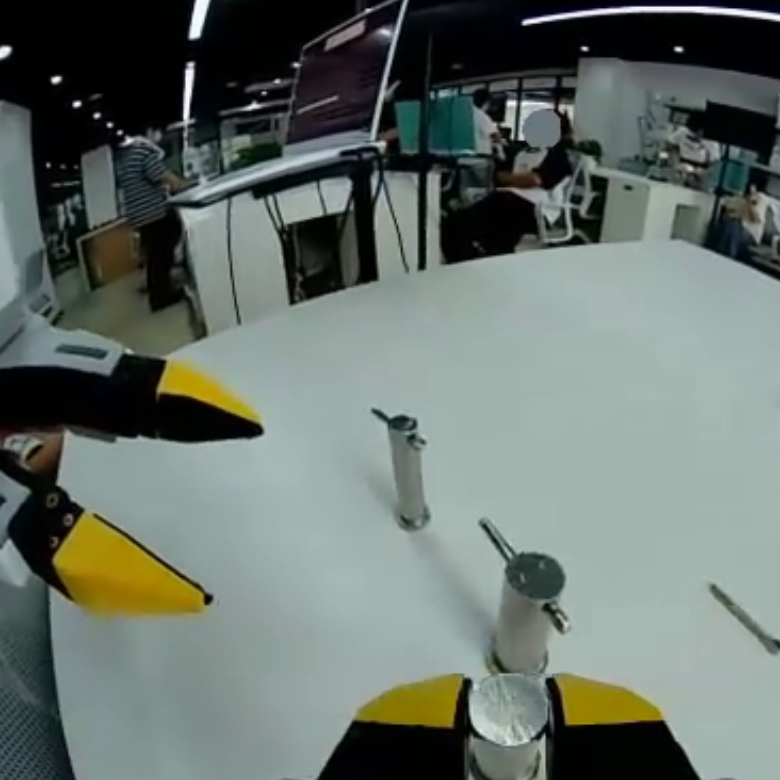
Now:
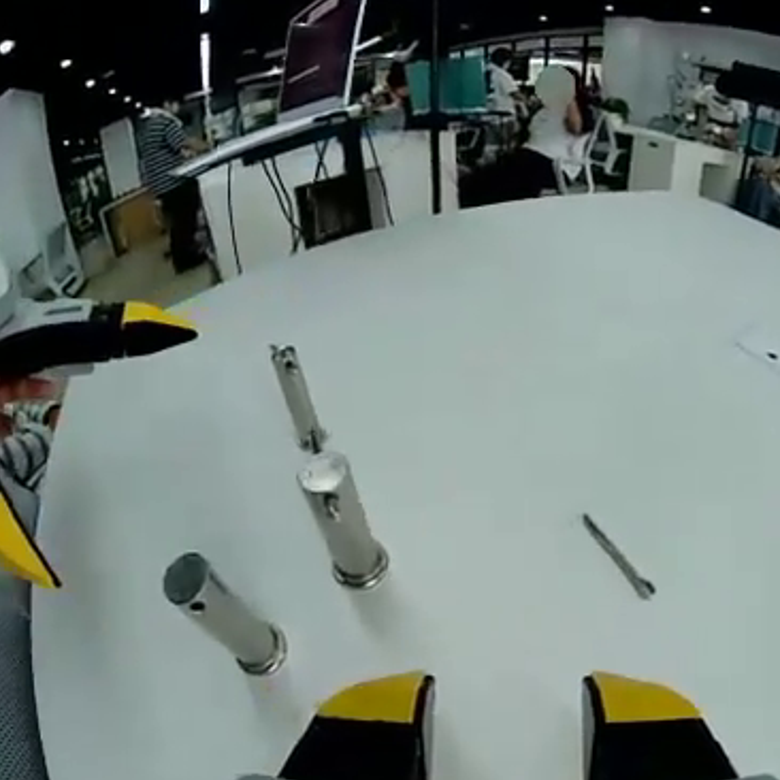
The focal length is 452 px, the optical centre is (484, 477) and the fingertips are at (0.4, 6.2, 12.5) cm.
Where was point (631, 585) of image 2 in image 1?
[760, 642]
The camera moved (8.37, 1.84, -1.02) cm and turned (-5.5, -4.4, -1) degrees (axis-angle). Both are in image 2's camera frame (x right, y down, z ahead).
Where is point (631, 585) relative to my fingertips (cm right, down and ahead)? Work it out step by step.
In image 1: (760, 642)
Lens distortion: too large to triangulate
Depth ≈ 19.3 cm
Right of the camera ≈ 6.7 cm
Down from the camera ≈ 4.9 cm
Offset = (right, down, depth) - fingertips = (6.7, 4.9, 19.3) - (0.4, 6.2, 12.5) = (6.3, -1.3, 6.8) cm
Between the fingers? no
